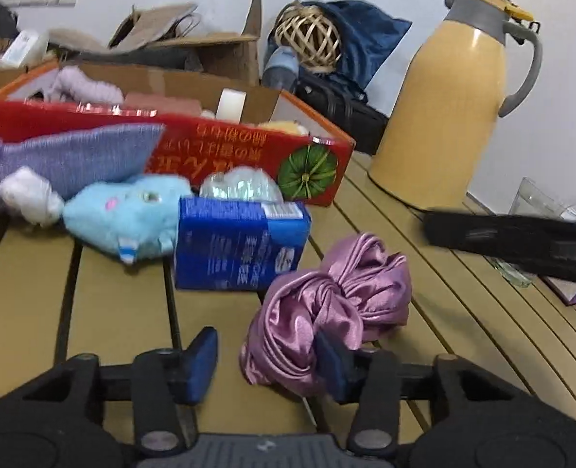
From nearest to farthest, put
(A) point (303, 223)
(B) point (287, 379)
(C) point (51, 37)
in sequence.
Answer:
(B) point (287, 379) → (A) point (303, 223) → (C) point (51, 37)

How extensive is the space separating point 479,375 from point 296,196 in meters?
0.281

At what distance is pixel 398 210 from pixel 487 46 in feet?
0.794

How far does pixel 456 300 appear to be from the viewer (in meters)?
0.290

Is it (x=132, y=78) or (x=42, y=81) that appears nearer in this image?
(x=42, y=81)

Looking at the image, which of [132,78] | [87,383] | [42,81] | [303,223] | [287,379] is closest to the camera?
[87,383]

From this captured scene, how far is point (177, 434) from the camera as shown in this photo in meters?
0.060

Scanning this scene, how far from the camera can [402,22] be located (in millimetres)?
882

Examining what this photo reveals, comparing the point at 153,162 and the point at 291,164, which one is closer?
the point at 153,162

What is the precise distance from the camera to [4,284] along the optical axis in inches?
6.22

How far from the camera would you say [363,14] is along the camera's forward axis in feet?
2.856

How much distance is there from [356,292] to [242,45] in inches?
23.93

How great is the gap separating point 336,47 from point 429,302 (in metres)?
0.829

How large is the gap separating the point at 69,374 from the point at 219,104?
1.350 feet

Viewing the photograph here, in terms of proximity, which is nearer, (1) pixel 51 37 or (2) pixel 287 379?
(2) pixel 287 379

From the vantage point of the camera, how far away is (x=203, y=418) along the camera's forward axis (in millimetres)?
141

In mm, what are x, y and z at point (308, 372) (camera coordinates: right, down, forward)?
(9, 57, 142)

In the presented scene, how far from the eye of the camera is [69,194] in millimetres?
200

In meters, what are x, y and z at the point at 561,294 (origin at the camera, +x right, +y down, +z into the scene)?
(0.355, 0.073, 0.365)

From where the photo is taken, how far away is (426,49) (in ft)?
1.301

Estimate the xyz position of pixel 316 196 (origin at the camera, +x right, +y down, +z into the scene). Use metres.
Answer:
(0.028, -0.037, 0.356)

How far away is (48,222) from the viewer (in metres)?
0.191

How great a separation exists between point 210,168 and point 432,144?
275 mm
